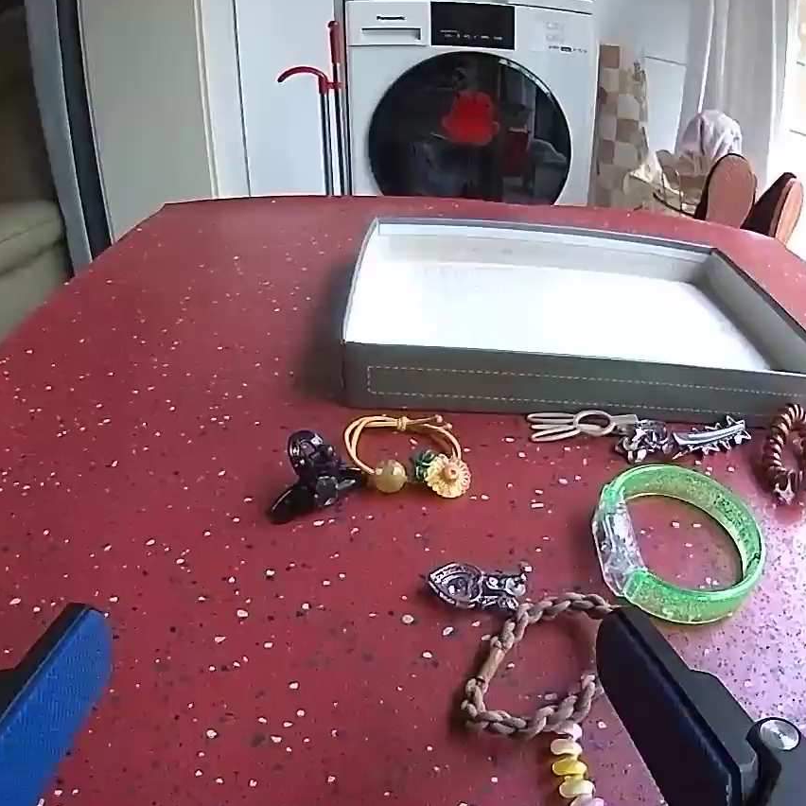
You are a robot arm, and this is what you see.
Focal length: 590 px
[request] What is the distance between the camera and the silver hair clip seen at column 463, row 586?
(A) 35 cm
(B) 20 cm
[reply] (B)
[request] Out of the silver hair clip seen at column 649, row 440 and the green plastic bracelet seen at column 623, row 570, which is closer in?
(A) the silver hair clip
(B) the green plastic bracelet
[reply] (B)
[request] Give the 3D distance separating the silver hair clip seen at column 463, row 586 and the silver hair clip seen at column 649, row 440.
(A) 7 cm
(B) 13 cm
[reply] (B)
